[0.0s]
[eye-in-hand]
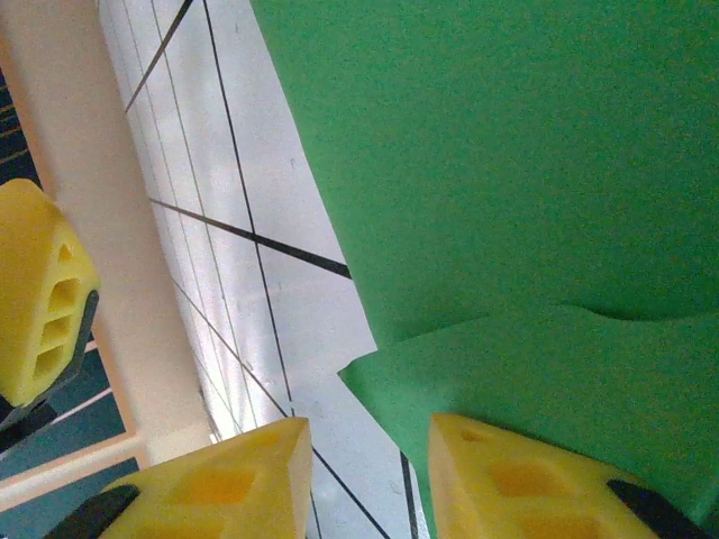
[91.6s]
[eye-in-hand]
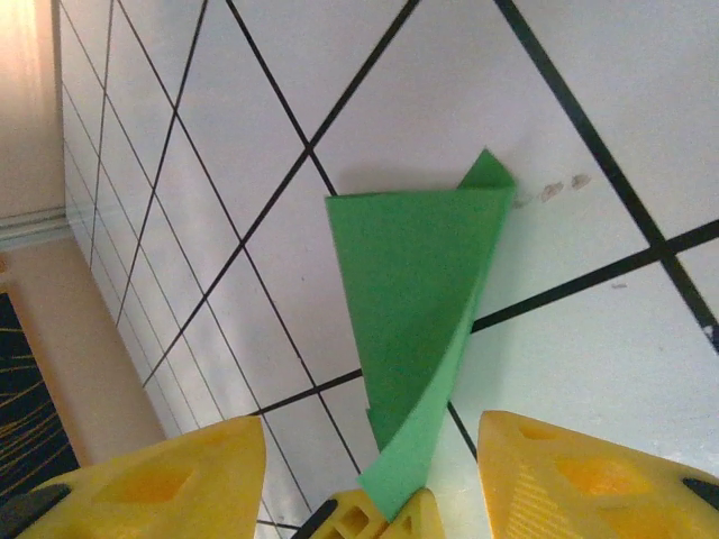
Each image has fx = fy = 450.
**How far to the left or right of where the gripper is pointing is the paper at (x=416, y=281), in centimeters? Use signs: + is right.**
2.0

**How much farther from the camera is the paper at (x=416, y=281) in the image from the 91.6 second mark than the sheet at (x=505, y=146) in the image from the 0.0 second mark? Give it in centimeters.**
10.5

